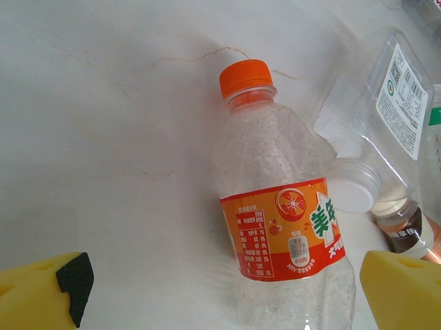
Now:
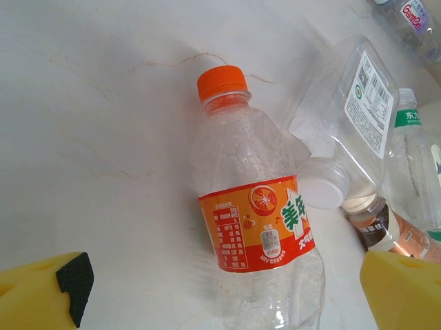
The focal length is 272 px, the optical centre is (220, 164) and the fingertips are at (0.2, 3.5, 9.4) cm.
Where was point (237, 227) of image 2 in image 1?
[262, 232]
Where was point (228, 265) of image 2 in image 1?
[252, 272]
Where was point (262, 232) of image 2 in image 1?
[290, 239]
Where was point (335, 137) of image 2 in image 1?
[366, 137]
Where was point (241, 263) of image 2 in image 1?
[267, 271]
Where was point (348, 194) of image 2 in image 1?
[378, 197]
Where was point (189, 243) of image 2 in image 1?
[209, 246]
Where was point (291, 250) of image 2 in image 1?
[321, 259]
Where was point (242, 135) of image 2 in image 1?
[269, 133]
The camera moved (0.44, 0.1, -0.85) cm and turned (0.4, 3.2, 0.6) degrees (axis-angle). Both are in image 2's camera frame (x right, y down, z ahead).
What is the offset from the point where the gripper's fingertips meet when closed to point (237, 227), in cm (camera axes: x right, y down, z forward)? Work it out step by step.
Match in image 1: (262, 232)
Lens distortion: small, but the point shifts too little to triangulate reliably
Depth ≈ 13.2 cm
Right of the camera = (x - centre x) * depth / focal length = (237 - 220) * 13.2 / 272 = 0.8 cm
Down from the camera = (y - centre y) * depth / focal length = (227 - 164) * 13.2 / 272 = 3.1 cm
Offset = (right, down, depth) - fingertips = (0.8, 3.1, 13.2) - (0.2, 3.5, 9.4) = (0.6, -0.4, 3.8) cm
Is that point where the fingertips would close? no
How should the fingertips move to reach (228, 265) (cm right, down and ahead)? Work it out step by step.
Match in image 1: (252, 272)
Lens distortion: small
Without the rotation = (252, 272) rotated by (-0.4, -3.2, -0.6) degrees = (238, 273)
Disparity in x = 238 - 228 = 10 px
Pixels from centre = 238 - 220 = 18 px
Depth = (focal length * move right - pixels from centre * move ahead) / disparity = (272 * 0.44 - 18 * (-0.85)) / 10 = (119.68 - (-15.3)) / 10 = 134.98 / 10 = 13.5 cm
Right of the camera = (x - centre x) * depth / focal length = (228 - 220) * 13.5 / 272 = 0.4 cm
Down from the camera = (y - centre y) * depth / focal length = (265 - 164) * 13.5 / 272 = 5.0 cm
Offset = (right, down, depth) - fingertips = (0.4, 5.0, 13.5) - (0.2, 3.5, 9.4) = (0.2, 1.5, 4.1) cm
Is that point where the fingertips would close? no
